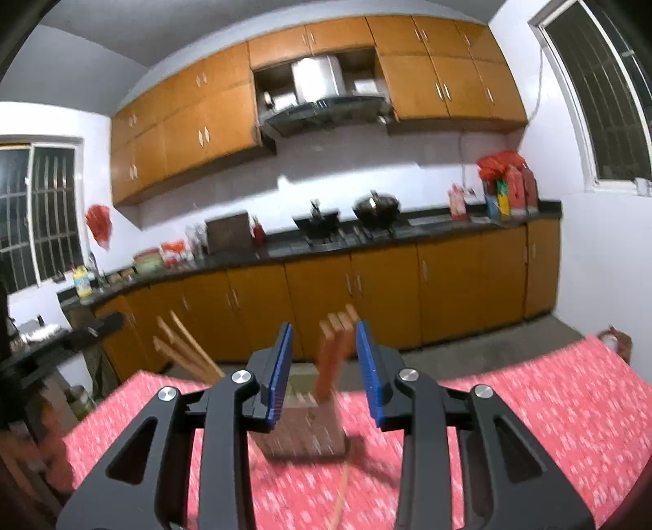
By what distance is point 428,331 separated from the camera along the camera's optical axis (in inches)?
55.83

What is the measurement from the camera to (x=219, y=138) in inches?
57.68

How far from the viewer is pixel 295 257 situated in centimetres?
139.2

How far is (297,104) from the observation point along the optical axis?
4.280 ft

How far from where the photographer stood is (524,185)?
4.289 feet

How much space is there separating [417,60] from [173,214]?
238.6cm

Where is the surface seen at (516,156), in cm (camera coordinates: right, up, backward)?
(148.4, 84.3, -139.4)

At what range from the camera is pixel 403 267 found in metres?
1.34

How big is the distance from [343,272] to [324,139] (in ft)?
3.52

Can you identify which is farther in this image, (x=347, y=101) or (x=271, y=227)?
(x=271, y=227)

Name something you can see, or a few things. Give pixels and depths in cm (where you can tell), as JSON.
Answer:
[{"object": "perforated holder", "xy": [304, 432], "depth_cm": 26.7}, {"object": "red floral tablecloth", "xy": [577, 421]}]

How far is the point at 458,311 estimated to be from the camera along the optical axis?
1.37 m

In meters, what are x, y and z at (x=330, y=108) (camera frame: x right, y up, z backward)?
(0.028, 0.955, -1.327)

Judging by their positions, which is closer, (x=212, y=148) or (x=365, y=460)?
(x=365, y=460)

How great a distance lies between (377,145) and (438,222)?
0.73 m

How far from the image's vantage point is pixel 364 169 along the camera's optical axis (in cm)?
176.9

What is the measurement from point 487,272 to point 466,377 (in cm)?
63.1

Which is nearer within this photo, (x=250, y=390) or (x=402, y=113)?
(x=250, y=390)
